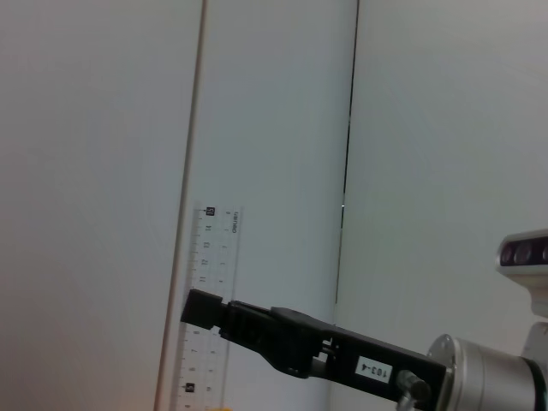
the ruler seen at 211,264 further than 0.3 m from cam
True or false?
True.
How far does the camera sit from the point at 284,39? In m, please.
0.709
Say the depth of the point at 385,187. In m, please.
0.833
